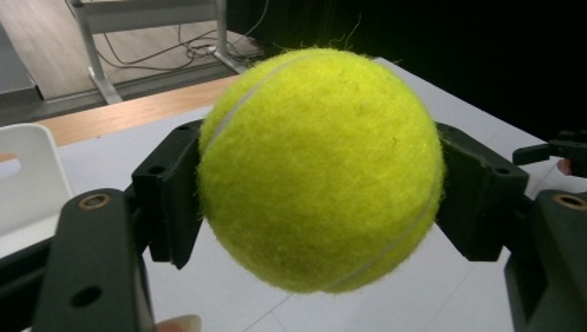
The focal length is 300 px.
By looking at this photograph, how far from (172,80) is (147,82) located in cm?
13.9

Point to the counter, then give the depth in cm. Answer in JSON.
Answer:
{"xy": [476, 112], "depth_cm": 56.7}

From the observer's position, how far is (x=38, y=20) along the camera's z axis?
85.72 inches

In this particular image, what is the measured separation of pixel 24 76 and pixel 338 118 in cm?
188.8

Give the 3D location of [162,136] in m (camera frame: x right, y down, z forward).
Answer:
(-0.173, -0.040, 0.396)

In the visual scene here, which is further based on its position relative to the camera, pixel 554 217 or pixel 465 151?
pixel 465 151

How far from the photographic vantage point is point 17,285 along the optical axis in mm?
63

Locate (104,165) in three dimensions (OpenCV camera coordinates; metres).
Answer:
(-0.218, -0.001, 0.345)

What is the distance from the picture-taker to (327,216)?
7.2cm

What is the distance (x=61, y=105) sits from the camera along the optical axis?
1491 millimetres

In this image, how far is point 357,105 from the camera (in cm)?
7.3

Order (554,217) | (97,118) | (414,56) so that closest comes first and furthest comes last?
(554,217) < (97,118) < (414,56)

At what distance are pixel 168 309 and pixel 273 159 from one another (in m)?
0.226

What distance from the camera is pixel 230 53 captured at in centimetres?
215.9

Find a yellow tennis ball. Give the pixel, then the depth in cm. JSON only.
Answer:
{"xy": [319, 169], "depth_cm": 7.1}

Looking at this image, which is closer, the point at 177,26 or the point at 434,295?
the point at 434,295

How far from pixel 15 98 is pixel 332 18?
5.300ft

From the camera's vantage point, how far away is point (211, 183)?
83mm

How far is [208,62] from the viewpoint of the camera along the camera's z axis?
6.742 ft
